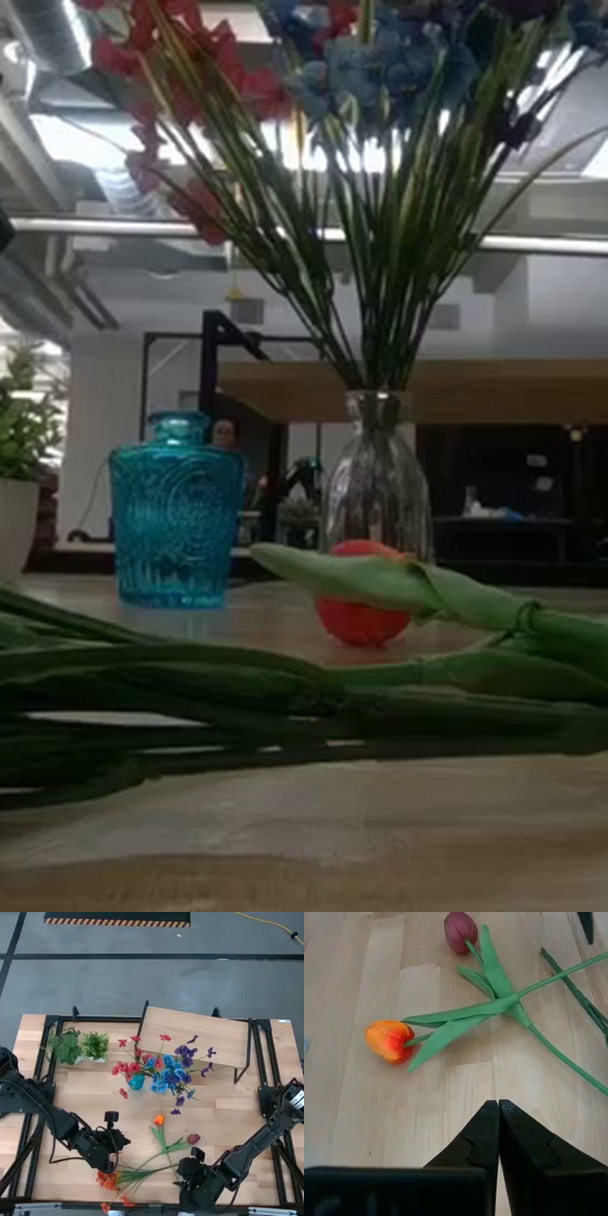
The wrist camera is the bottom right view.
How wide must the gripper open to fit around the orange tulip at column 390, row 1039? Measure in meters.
Best guess: 0.037 m.

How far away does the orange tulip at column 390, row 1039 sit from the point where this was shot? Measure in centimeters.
It's about 23.1 cm away.

